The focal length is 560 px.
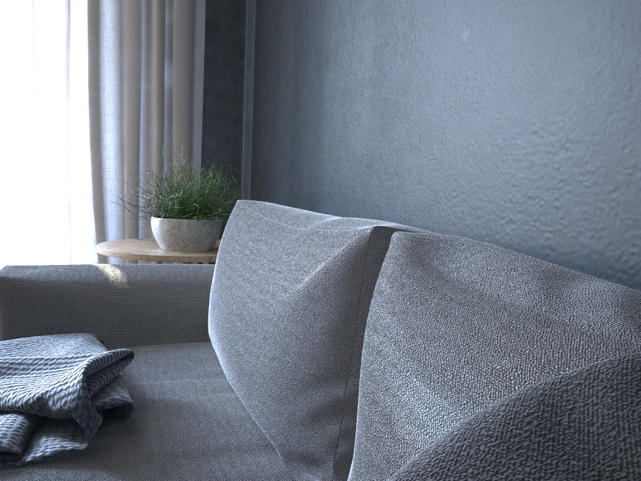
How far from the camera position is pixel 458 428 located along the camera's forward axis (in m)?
0.29

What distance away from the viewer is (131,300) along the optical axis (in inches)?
56.9

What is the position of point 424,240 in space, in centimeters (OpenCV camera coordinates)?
(12, -1, 63)

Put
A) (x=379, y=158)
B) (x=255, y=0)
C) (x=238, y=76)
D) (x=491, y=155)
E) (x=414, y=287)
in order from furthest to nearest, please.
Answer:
1. (x=238, y=76)
2. (x=255, y=0)
3. (x=379, y=158)
4. (x=491, y=155)
5. (x=414, y=287)

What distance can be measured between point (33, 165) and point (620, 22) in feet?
7.70

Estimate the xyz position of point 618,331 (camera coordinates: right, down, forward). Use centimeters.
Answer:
(20, 5, 37)

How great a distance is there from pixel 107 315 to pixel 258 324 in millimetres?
709

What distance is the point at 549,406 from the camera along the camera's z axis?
279 mm

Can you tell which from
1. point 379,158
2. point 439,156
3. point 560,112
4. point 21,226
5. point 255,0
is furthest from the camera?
point 255,0

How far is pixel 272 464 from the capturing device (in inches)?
33.4

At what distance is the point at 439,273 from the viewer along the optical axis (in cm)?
55

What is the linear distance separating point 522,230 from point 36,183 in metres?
2.16

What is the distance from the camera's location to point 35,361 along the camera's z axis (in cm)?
105

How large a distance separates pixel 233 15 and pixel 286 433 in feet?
8.14

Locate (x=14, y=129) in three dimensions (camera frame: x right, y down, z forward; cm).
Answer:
(-128, -50, 232)

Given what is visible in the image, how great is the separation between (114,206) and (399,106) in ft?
5.55

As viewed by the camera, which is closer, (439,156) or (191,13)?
(439,156)

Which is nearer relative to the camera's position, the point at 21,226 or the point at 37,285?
the point at 37,285

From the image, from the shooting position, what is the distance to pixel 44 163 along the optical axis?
7.81ft

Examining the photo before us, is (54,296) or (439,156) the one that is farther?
(54,296)

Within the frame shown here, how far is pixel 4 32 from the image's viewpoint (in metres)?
2.27

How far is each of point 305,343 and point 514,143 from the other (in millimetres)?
464

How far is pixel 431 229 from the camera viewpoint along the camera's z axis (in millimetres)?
1126
